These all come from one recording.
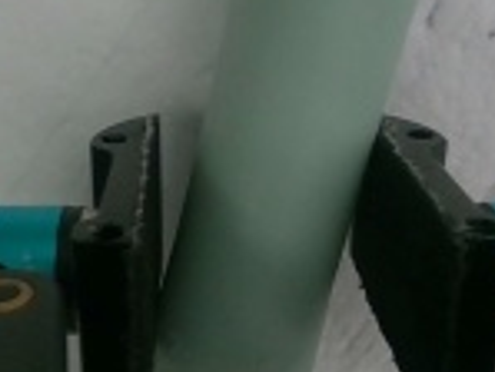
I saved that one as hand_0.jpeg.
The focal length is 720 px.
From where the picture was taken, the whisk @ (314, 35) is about 81mm away.
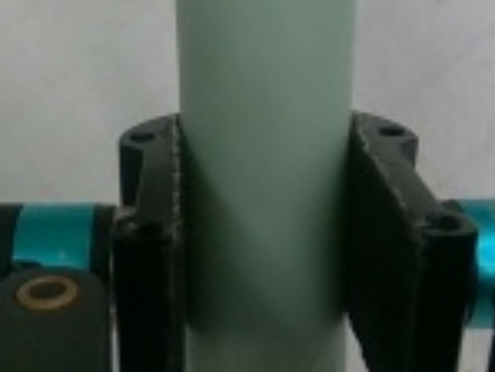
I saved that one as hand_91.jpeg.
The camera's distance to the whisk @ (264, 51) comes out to 79mm.
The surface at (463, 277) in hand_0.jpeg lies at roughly 70mm from the camera.
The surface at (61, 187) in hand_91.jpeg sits 169mm from the camera.
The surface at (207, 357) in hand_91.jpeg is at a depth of 87mm.
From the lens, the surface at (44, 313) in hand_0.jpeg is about 64mm away.
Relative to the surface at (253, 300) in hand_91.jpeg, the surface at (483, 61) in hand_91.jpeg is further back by 85mm.
